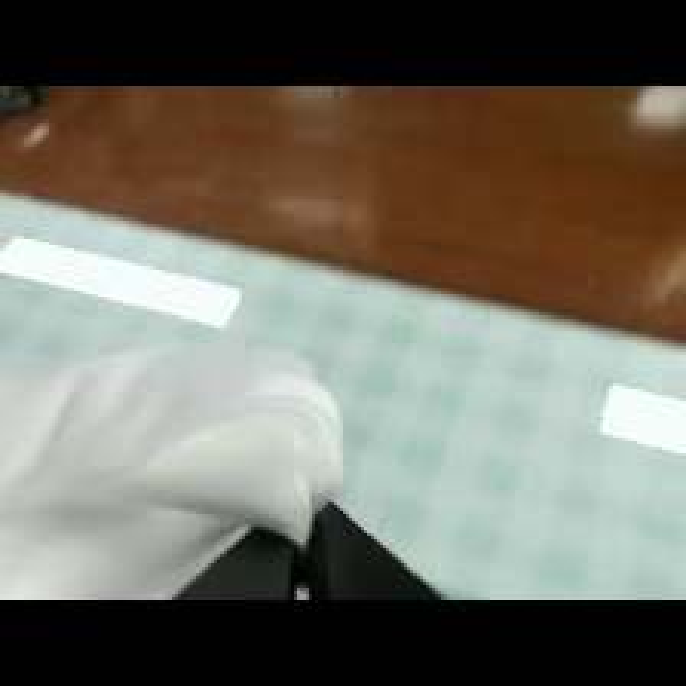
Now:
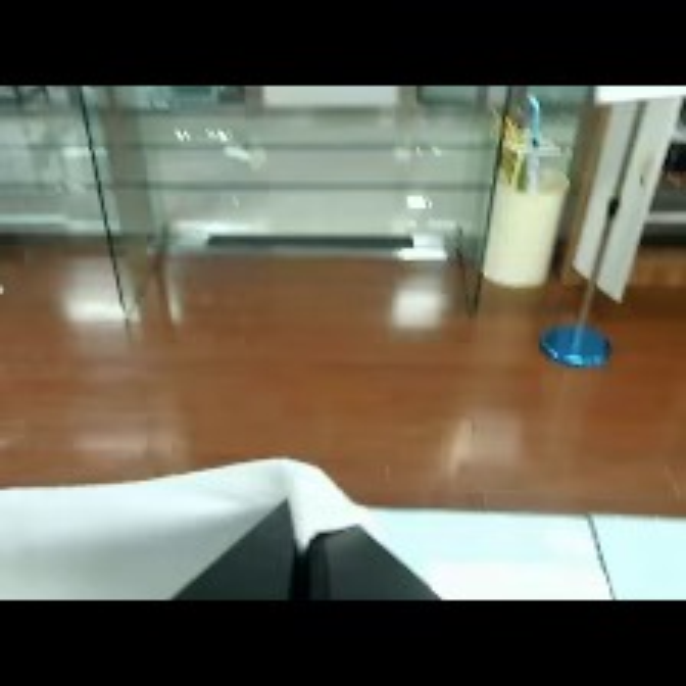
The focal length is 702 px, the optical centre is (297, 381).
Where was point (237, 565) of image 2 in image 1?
on the gripper
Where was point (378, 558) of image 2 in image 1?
on the gripper
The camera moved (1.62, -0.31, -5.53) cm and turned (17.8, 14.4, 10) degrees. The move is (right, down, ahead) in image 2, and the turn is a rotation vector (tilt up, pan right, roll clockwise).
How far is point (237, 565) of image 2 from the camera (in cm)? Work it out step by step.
Match in image 1: it moves with the camera, so can't triangulate
Depth ≈ 14.5 cm
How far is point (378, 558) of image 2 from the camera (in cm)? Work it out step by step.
Match in image 1: it moves with the camera, so can't triangulate
Depth ≈ 15.1 cm
